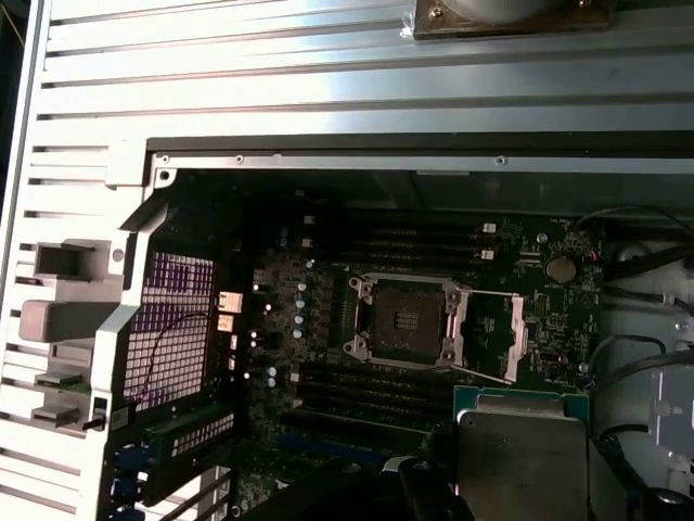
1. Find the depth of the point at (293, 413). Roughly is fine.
Approximately 0.31 meters.
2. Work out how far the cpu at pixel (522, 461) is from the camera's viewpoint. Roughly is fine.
Approximately 0.14 meters.
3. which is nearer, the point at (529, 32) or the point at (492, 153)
The point at (492, 153).
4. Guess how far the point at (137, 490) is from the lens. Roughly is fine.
Approximately 0.24 meters.
